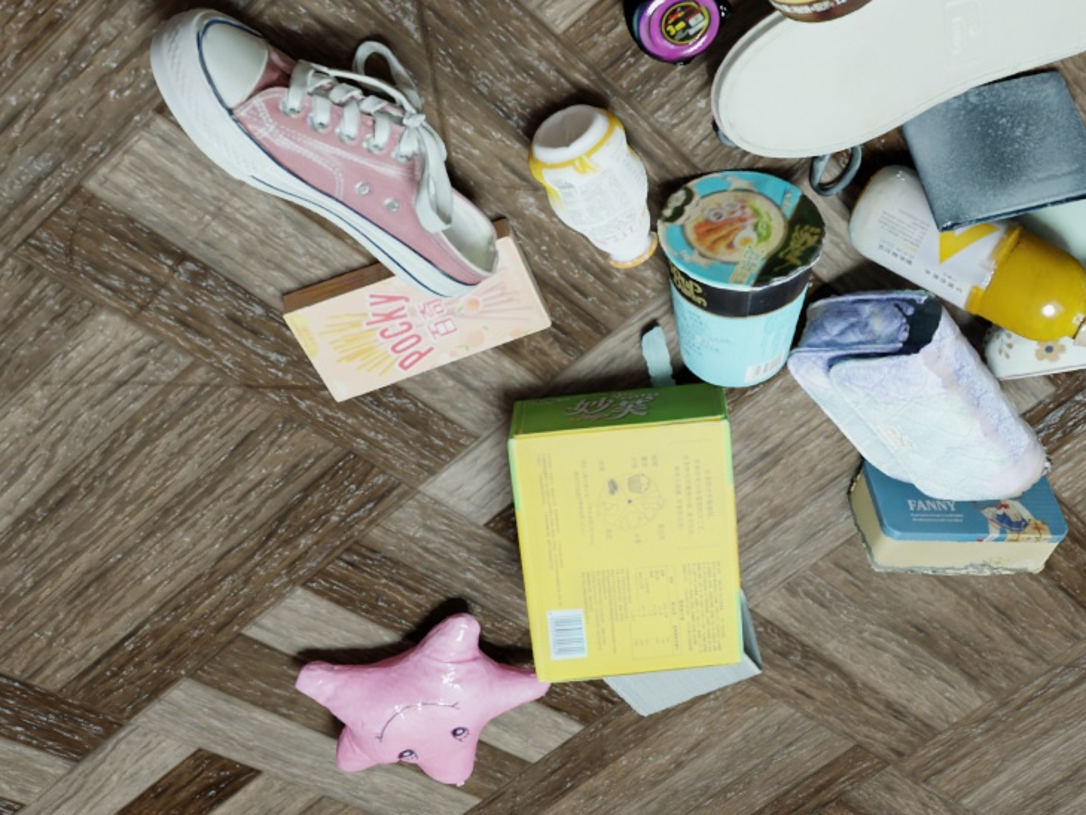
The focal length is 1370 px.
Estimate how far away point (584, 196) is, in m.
0.84
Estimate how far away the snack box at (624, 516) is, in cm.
100.9
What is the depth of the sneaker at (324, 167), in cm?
78.1
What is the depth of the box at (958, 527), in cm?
112.9
